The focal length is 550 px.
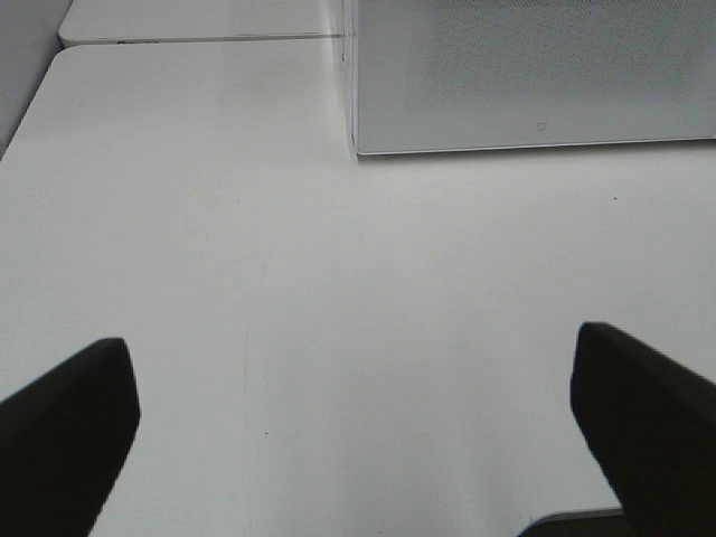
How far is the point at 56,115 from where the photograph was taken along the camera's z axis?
1.909 feet

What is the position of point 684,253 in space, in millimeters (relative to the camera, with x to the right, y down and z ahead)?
(277, 8, 470)

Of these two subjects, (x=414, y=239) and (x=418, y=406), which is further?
(x=414, y=239)

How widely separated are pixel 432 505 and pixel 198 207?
1.031ft

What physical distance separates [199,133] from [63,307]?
0.220m

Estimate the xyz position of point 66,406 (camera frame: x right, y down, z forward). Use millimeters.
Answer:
(-49, 28, 95)

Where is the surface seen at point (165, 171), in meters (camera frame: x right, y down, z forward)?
(-0.183, -0.069, 0.531)

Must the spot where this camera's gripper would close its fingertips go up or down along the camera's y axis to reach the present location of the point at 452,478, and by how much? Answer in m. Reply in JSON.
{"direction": "down", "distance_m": 0.118}

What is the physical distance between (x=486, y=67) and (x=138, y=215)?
328mm

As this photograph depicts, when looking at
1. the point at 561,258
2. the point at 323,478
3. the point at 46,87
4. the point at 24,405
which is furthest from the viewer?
the point at 46,87

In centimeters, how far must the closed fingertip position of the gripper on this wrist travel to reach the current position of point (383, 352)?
29.4

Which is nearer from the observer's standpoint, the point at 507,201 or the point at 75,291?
the point at 75,291

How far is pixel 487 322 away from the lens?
0.427 metres

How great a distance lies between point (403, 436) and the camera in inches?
14.59

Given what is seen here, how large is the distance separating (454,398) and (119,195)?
34.8 cm

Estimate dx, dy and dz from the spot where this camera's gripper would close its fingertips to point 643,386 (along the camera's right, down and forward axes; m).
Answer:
(0.050, -0.007, -0.025)

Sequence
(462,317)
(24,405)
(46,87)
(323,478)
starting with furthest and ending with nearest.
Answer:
(46,87) > (462,317) > (323,478) > (24,405)

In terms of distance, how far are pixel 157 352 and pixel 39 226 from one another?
7.00 inches

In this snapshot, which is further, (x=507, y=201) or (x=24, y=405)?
(x=507, y=201)

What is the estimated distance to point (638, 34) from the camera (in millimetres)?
451

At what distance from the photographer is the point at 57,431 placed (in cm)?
9.2

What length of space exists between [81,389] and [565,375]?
0.367 metres

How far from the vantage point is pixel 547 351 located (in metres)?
0.411

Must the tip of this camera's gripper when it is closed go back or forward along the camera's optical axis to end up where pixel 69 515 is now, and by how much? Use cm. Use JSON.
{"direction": "back", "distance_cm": 2.5}

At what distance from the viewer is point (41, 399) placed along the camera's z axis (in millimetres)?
91

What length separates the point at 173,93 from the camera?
0.608 metres

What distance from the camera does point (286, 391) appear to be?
0.391 m
